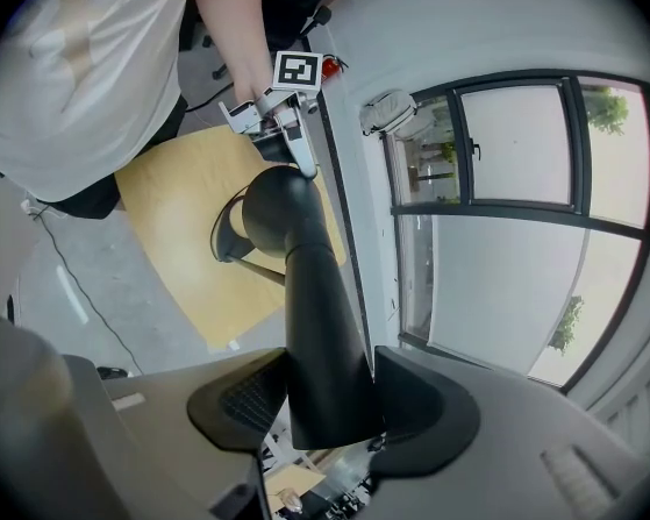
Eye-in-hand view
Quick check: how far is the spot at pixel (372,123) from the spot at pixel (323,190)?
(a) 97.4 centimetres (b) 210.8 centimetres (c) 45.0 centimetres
a
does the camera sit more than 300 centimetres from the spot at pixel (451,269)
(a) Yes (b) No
b
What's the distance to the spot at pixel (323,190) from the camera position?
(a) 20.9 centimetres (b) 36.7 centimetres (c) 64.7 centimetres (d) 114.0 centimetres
c
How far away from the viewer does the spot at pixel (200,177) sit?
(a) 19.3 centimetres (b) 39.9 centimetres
b
